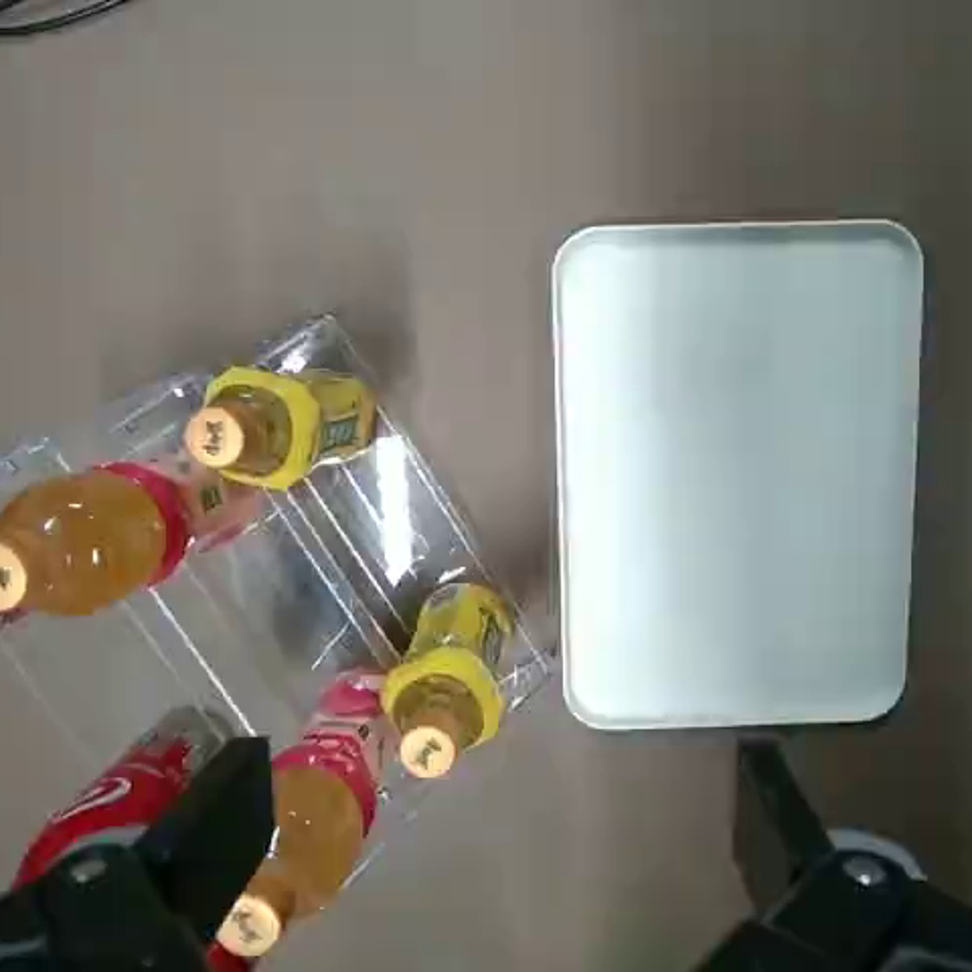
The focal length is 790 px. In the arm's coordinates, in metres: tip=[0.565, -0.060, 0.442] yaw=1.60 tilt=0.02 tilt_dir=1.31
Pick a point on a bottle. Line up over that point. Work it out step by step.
Bottle: at (266, 426)
Spot straight below the gripper: (540, 486)
Offset right in the picture: about -0.134 m
Offset up in the picture: about 0.055 m
Picture right, in the arm's axes = (cos(yaw), sin(yaw)) = (cos(1.60), sin(1.60)) = (-0.029, 1.000)
Picture up, in the arm's axes = (-sin(yaw), cos(yaw)) = (-1.000, -0.029)
Move = offset right * picture right + offset up * picture up = -0.134 * (-0.029, 1.000) + 0.055 * (-1.000, -0.029) = (-0.051, -0.136) m
Target = tip + move = (0.565, -0.060) + (-0.051, -0.136) = (0.514, -0.196) m
Length of the move = sqrt((-0.051)^2 + (-0.136)^2) = 0.145 m
Already lined up (within 0.02 m)? 0.145 >= 0.02, so no
